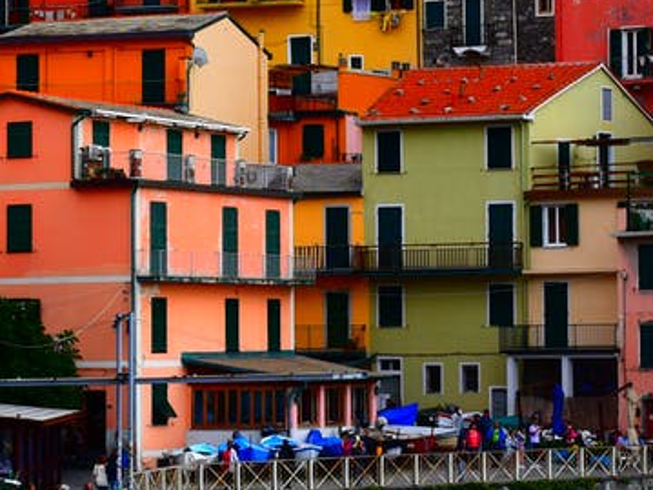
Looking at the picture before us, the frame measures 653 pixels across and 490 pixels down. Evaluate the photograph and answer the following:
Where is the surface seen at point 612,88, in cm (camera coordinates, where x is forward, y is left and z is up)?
(7008, -770, 422)

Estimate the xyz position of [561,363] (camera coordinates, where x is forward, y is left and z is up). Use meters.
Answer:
(66.95, -6.02, -3.04)

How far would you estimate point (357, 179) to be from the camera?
232ft

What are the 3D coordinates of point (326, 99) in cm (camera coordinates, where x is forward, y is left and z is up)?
(7655, 0, 426)

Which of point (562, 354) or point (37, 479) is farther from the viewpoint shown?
point (562, 354)

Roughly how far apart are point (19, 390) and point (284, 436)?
5.77m

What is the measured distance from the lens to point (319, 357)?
66407 millimetres

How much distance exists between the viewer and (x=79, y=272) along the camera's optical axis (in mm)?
60217

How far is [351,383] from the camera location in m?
62.3

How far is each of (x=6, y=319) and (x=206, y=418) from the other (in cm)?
502

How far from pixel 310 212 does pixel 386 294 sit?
323 cm

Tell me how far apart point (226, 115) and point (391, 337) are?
8.54 meters

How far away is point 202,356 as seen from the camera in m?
61.1

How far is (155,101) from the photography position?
70.8 m

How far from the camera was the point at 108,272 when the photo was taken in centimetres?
5991

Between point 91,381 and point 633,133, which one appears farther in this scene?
point 633,133

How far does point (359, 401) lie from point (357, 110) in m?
15.1

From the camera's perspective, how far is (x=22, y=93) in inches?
2439

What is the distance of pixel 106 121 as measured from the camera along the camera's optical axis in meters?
61.1

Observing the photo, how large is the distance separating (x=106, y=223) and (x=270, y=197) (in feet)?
19.6

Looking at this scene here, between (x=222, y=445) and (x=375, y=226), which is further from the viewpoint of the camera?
(x=375, y=226)
